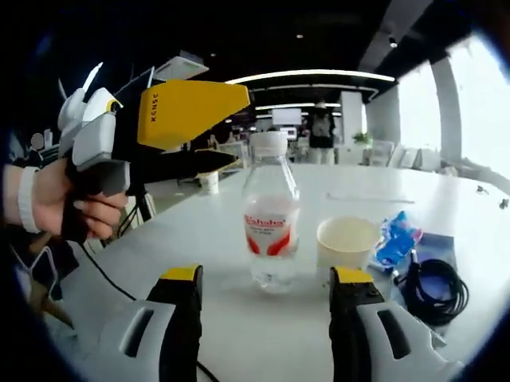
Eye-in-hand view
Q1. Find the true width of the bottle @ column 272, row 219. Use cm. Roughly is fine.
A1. Roughly 5 cm.

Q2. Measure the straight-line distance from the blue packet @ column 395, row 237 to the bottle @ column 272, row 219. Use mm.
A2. Roughly 222 mm in a straight line.

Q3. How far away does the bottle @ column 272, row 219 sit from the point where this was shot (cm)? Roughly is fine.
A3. Approximately 14 cm.

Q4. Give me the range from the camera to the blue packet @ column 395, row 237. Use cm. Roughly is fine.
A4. Estimated at 20 cm.

